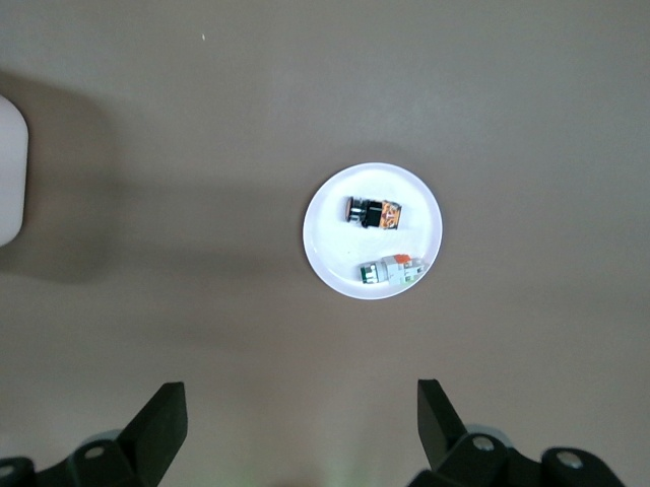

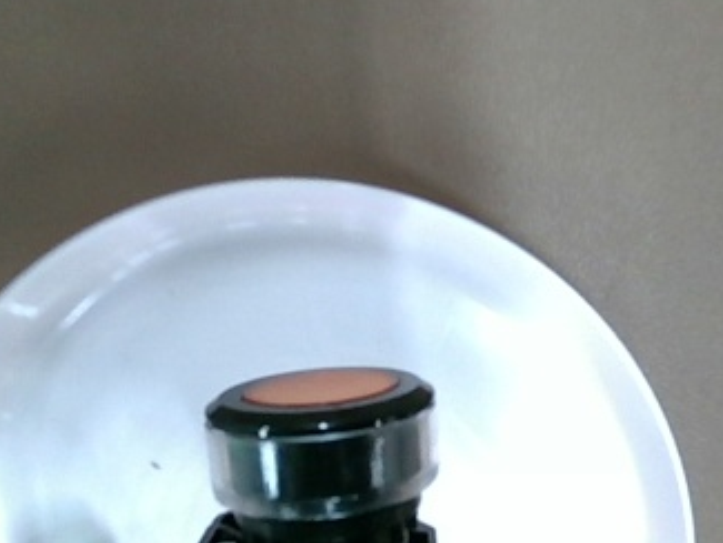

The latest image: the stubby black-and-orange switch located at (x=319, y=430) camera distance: 121 mm
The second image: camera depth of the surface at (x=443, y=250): 197 mm
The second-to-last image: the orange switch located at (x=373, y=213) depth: 502 mm
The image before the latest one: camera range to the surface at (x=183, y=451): 615 mm
